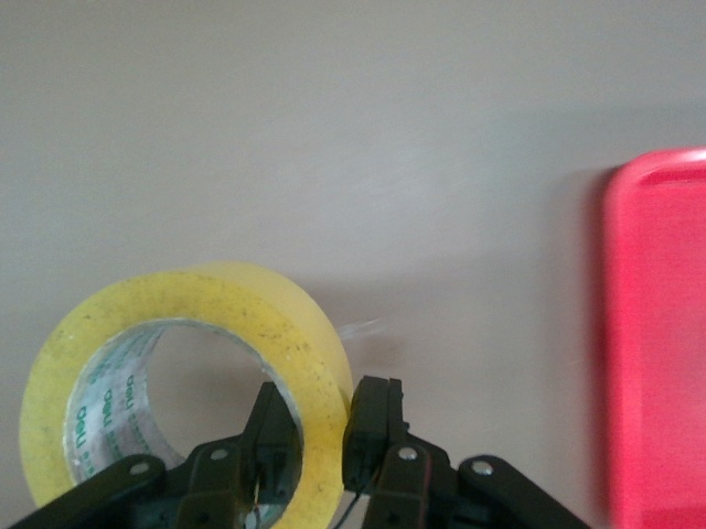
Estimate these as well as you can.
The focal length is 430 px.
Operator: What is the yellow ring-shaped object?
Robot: A roll of tape
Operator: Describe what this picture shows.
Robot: A black gripper is at a roll of yellowish tape on a plain grey surface, with part of a bright red, round-cornered object at the right edge.
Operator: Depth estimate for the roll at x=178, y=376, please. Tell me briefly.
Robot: The camera is 0.324m from the roll at x=178, y=376.
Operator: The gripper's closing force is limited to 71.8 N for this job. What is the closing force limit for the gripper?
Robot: The gripper's closing force limit is 71.8 N.
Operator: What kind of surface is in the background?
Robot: A plain, smooth grey surface
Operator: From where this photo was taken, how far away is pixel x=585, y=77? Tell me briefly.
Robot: Roughly 0.324m from the viewpoint.
